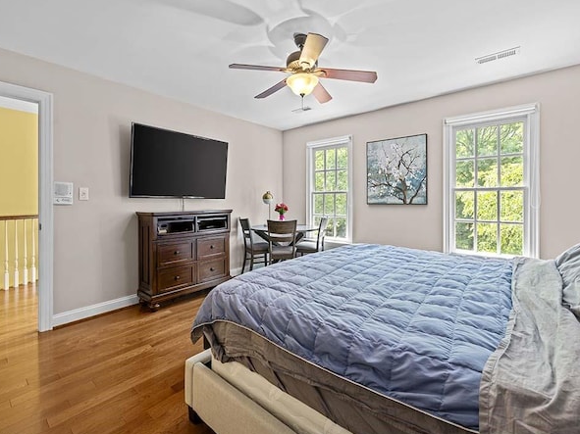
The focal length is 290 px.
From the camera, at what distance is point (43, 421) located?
1638 mm

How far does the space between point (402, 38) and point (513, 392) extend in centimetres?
246

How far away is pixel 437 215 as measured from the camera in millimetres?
3506

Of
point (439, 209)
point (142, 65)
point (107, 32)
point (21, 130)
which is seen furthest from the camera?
point (21, 130)

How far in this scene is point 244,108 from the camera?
399 cm

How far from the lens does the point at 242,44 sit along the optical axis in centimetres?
240

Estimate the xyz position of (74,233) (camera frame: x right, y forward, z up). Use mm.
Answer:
(-2155, 2970, -164)

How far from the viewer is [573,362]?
77 centimetres

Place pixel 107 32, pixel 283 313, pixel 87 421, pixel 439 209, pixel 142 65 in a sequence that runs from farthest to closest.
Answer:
pixel 439 209, pixel 142 65, pixel 107 32, pixel 87 421, pixel 283 313

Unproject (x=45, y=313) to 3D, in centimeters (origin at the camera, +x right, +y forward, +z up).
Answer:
(-224, 274, -89)

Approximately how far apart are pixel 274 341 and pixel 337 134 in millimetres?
3794

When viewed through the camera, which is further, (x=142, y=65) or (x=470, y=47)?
(x=142, y=65)

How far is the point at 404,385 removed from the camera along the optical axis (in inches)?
34.6

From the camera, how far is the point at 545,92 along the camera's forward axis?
2.77 m

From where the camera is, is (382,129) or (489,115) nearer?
(489,115)

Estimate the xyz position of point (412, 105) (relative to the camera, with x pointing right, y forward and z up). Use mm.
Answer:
(1593, 3657, 1450)

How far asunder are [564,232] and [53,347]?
15.5 feet

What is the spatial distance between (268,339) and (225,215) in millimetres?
2841

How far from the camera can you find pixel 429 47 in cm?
239

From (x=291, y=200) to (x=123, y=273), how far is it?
2795 millimetres

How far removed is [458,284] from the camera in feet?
5.30

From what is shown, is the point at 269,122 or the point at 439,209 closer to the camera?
the point at 439,209

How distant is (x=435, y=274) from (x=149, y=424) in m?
1.87
